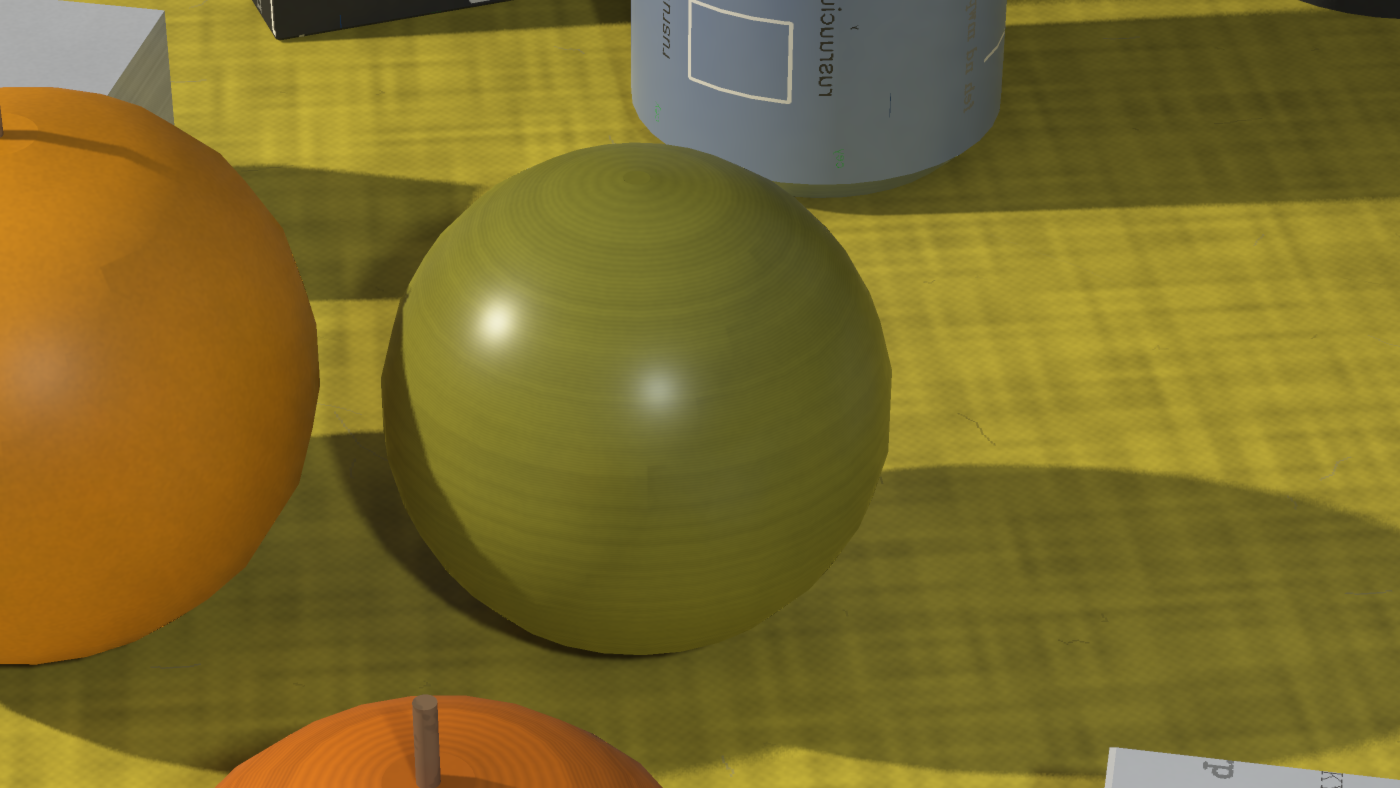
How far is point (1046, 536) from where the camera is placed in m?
0.496

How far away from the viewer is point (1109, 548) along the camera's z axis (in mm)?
494

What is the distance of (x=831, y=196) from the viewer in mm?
573

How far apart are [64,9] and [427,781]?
23.3 centimetres

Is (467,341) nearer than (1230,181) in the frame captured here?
Yes

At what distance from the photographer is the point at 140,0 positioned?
2.063ft

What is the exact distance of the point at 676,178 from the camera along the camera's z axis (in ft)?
1.465

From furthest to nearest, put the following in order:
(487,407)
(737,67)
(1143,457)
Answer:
(737,67)
(1143,457)
(487,407)

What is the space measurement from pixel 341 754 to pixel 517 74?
26.1 cm

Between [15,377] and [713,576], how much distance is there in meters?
0.089

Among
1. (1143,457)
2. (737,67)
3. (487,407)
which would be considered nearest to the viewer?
(487,407)

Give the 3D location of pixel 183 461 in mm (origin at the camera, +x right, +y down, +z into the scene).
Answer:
(-64, 8, 437)

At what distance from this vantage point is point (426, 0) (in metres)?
0.622

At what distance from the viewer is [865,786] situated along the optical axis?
45.1cm

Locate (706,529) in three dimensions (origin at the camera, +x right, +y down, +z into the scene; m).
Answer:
(0.001, 0.017, 0.436)

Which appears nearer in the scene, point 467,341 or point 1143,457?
point 467,341

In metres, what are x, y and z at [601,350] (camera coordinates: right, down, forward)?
(-0.012, -0.005, 0.431)

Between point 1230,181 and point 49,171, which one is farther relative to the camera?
point 1230,181

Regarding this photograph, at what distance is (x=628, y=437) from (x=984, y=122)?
0.537 ft

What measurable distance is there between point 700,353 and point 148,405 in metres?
0.068

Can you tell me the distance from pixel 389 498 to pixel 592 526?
7.5 centimetres

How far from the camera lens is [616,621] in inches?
17.57

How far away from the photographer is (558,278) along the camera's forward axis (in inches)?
17.15
